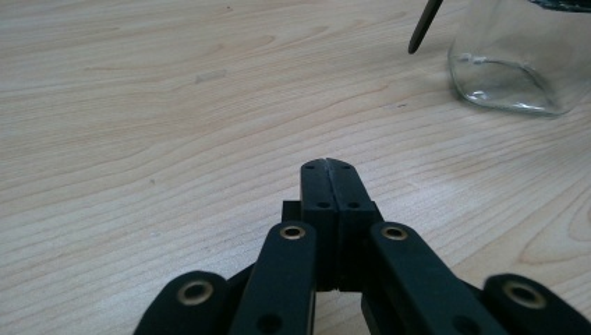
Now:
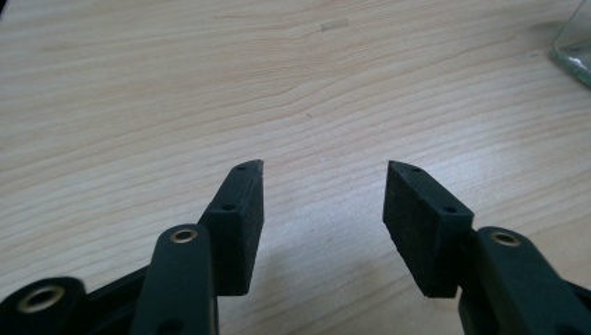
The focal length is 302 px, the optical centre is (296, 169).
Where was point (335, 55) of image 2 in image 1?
[201, 109]
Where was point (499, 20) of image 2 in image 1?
[377, 68]
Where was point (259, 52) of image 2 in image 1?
[122, 108]
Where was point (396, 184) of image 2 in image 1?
on the gripper
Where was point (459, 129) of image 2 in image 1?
hidden
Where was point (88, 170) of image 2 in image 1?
out of view
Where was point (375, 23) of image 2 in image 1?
[253, 73]
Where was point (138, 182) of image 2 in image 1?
out of view
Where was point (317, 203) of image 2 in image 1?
[128, 291]
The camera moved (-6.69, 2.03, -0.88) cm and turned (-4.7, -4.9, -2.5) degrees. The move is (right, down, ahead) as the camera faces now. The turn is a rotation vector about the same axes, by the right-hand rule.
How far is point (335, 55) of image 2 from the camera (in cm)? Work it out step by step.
Match in image 1: (201, 109)
Lens distortion: small
Without the rotation = (201, 109) rotated by (4.7, 4.9, 2.5) degrees = (230, 81)
Disparity in x = 230 − 335 = -105 px
Pixels from centre = 230 − 296 = -66 px
Depth = (focal length × move right − pixels from centre × move ahead) / disparity = (302 × (-6.69) − (-66) × (-0.88)) / (-105) = (-2020.38 − 58.08) / (-105) = -2078.46 / (-105) = 19.8 cm
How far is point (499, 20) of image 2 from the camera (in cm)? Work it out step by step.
Match in image 1: (377, 68)
Lens distortion: small
Without the rotation = (377, 68) rotated by (4.7, 4.9, 2.5) degrees = (414, 41)
Disparity in x = 414 − 499 = -85 px
Pixels from centre = 414 − 296 = 118 px
Depth = (focal length × move right − pixels from centre × move ahead) / disparity = (302 × (-6.69) − 118 × (-0.88)) / (-85) = (-2020.38 − (-103.84)) / (-85) = -1916.54 / (-85) = 22.5 cm
